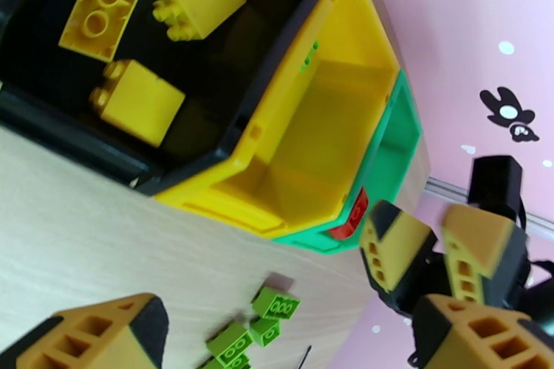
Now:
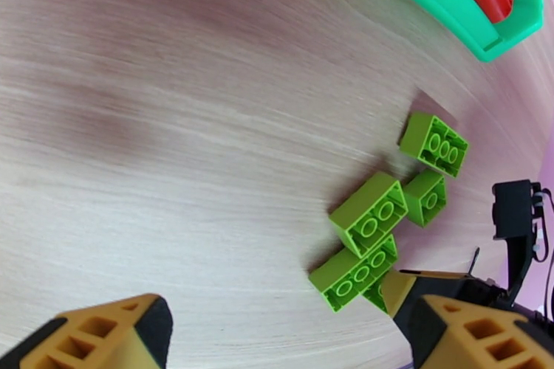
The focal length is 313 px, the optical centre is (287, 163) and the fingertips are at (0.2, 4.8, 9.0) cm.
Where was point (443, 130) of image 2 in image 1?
[282, 299]
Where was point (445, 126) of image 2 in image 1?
[284, 297]
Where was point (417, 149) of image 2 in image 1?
[263, 311]
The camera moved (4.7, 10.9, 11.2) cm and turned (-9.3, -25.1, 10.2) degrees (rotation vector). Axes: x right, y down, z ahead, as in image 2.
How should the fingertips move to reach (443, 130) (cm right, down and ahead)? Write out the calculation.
Same point in image 1: (282, 299)
Lens distortion: too large to triangulate
Depth by eye ≈ 20.3 cm
Right of the camera ≈ 11.2 cm
Down from the camera ≈ -2.4 cm
From the fingertips = (right, down, depth) - fingertips = (11.2, -2.4, 20.3) - (0.2, 4.8, 9.0) = (11.0, -7.2, 11.3) cm
Between the fingers? no
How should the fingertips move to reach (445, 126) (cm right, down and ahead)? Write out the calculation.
Same point in image 1: (284, 297)
Lens distortion: too large to triangulate
Depth by eye ≈ 19.7 cm
Right of the camera ≈ 11.1 cm
Down from the camera ≈ -2.6 cm
From the fingertips = (right, down, depth) - fingertips = (11.1, -2.6, 19.7) - (0.2, 4.8, 9.0) = (10.9, -7.4, 10.7) cm
Between the fingers? no
